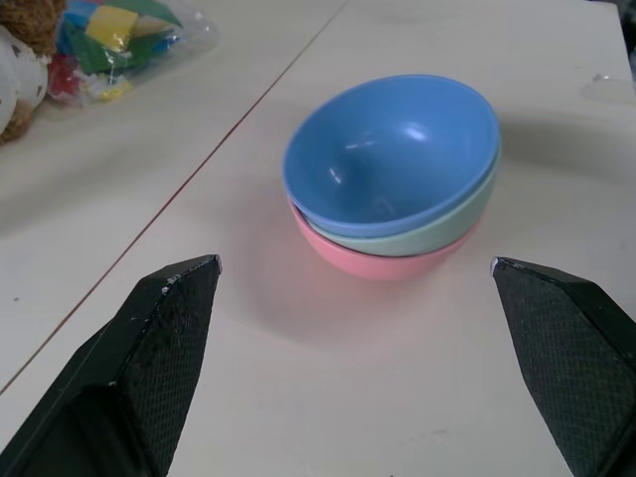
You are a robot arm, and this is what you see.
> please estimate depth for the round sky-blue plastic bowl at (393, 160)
0.286 m
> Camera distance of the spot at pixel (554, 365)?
0.077 m
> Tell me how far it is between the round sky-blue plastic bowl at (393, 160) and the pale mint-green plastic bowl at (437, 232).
0.099 m
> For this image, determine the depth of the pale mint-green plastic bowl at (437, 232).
0.204 m
